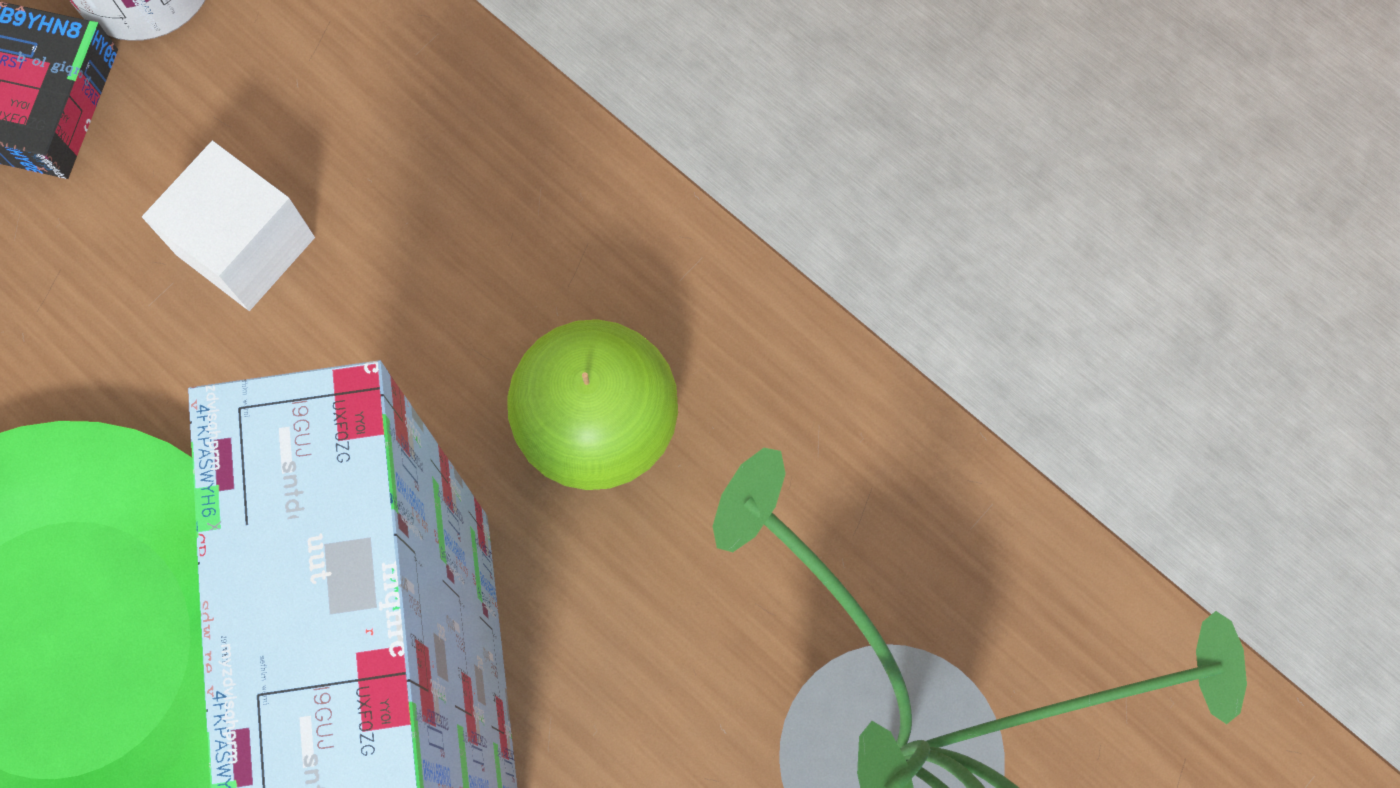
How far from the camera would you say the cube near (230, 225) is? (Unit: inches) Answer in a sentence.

Along the camera's viewing axis, the cube near (230, 225) is 28.6 in out.

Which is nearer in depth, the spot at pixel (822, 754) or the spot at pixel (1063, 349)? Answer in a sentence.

Between the spot at pixel (822, 754) and the spot at pixel (1063, 349), the one that comes first in depth is the spot at pixel (822, 754).

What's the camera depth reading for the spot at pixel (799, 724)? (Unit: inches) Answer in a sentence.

Measured from the camera, the spot at pixel (799, 724) is 24.7 in away.

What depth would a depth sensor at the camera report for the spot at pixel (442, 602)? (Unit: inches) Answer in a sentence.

The estimated depth of the spot at pixel (442, 602) from the camera is 22.1 in.

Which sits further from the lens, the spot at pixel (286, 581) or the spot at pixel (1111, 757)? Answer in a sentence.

Given the spot at pixel (1111, 757) and the spot at pixel (286, 581), the farther one from the lens is the spot at pixel (1111, 757).

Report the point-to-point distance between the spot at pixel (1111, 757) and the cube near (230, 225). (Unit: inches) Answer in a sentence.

The distance of the spot at pixel (1111, 757) from the cube near (230, 225) is about 18.5 in.

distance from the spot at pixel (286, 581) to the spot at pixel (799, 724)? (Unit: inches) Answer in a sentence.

The Euclidean distance from the spot at pixel (286, 581) to the spot at pixel (799, 724) measures 9.2 in.

